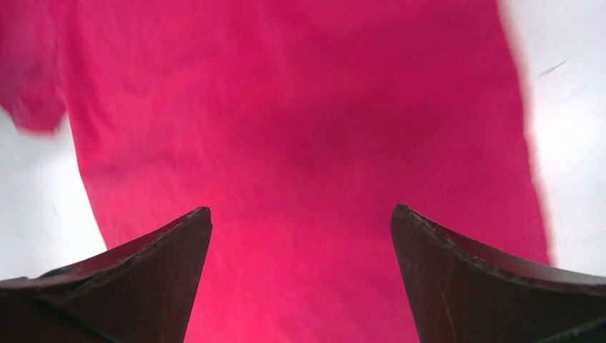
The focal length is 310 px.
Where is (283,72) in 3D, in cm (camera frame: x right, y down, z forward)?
(-1.4, -7.9, 24.9)

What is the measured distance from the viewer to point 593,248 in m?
0.196

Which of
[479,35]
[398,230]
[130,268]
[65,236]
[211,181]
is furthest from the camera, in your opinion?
[65,236]

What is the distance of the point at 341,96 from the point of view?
236mm

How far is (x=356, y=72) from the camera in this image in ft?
0.749

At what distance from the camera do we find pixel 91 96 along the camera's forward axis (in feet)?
1.078

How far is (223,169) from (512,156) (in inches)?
9.05

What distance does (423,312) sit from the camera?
0.358 feet

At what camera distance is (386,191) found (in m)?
0.237

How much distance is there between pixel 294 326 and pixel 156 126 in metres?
0.239

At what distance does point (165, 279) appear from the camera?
0.098 meters

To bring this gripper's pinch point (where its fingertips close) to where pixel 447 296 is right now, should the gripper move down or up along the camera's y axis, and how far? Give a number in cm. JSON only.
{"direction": "down", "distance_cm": 2.0}

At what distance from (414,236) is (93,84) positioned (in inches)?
13.95

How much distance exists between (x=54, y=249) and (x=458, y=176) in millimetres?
489

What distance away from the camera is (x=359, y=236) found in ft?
0.830

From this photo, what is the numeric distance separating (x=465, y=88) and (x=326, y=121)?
0.100m

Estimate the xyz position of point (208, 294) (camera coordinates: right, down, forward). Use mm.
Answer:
(-98, 130, 323)

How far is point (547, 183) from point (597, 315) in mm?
189

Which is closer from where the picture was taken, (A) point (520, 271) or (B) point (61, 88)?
(A) point (520, 271)

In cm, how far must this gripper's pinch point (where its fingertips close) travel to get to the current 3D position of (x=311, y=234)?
12.5

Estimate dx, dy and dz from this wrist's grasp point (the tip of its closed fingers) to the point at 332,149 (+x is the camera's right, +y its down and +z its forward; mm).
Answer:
(27, -35, 97)

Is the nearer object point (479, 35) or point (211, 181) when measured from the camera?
point (479, 35)

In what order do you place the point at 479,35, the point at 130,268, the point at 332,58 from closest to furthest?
the point at 130,268, the point at 479,35, the point at 332,58

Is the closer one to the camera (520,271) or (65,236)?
(520,271)

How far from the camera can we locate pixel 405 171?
0.752ft

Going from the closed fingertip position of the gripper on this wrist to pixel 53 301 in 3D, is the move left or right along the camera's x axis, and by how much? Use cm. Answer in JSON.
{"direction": "left", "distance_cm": 4.3}

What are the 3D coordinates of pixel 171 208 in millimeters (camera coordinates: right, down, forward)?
(-135, 39, 321)
